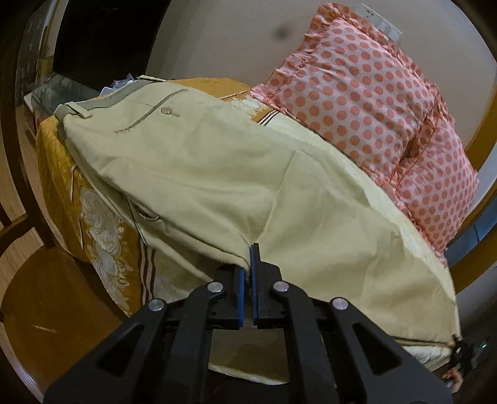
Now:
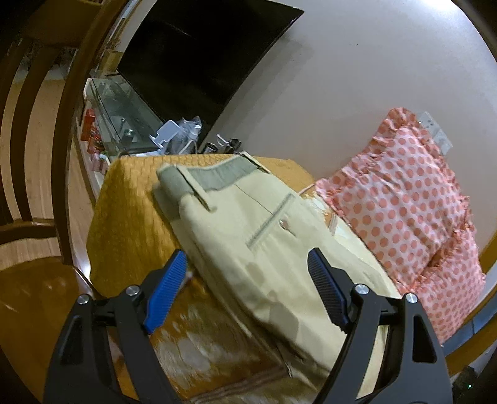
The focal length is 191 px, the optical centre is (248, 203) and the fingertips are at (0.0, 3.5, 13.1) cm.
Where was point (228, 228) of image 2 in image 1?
[101, 126]
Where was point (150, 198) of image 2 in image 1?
[55, 134]
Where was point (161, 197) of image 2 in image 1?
[60, 128]
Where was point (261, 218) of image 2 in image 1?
[142, 113]
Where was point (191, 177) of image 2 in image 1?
[75, 104]
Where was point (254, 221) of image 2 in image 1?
[134, 117]
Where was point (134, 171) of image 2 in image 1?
[48, 125]
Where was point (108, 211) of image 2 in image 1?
[46, 169]
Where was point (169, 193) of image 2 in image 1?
[60, 122]
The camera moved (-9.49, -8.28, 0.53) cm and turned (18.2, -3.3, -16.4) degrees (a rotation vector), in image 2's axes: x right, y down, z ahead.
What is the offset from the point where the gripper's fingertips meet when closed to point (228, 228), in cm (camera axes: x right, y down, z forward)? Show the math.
In image 1: (101, 126)
Lens distortion: too large to triangulate
Depth ~ 15.1 cm
Right of the camera = (x - centre x) * depth / focal length = (228 - 248) * 15.1 / 191 = -1.6 cm
Down from the camera = (y - centre y) * depth / focal length = (228 - 203) * 15.1 / 191 = 2.0 cm
Offset = (right, down, depth) - fingertips = (-1.6, 2.0, 15.1) - (0.0, 3.5, 13.1) = (-1.6, -1.5, 2.0) cm
Would the fingertips close on that exact spot? no
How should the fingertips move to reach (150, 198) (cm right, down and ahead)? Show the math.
In image 1: (55, 134)
Lens distortion: too large to triangulate
Depth ~ 14.7 cm
Right of the camera ~ -8.3 cm
Down from the camera ~ -0.4 cm
Offset = (right, down, depth) - fingertips = (-8.3, -0.4, 14.7) - (0.0, 3.5, 13.1) = (-8.3, -3.9, 1.6) cm
Would the fingertips close on that exact spot? no
